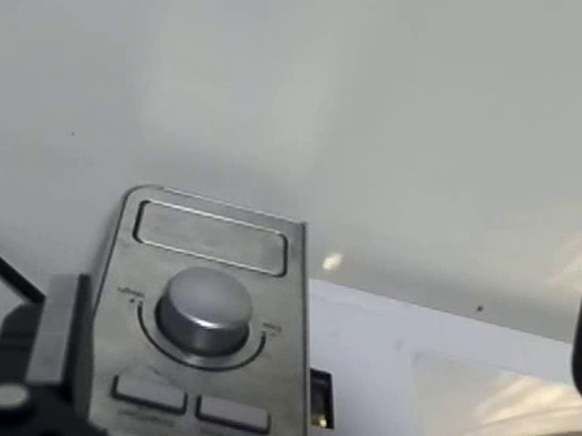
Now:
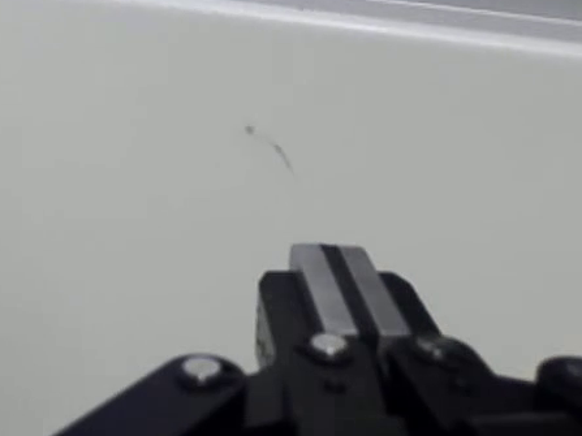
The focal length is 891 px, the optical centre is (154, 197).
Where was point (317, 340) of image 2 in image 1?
on the gripper
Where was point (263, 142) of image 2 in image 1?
out of view
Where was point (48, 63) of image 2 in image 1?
out of view
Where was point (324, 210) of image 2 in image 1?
out of view
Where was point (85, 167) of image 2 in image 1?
out of view
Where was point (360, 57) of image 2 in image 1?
out of view
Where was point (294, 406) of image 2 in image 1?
on the gripper
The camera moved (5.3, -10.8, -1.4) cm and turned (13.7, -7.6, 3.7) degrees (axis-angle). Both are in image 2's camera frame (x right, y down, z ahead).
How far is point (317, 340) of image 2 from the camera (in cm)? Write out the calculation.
Match in image 1: it moves with the camera, so can't triangulate
Depth ≈ 12.7 cm
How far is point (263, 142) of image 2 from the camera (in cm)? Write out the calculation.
Match in image 1: out of view, so can't triangulate
Depth ≈ 29.2 cm
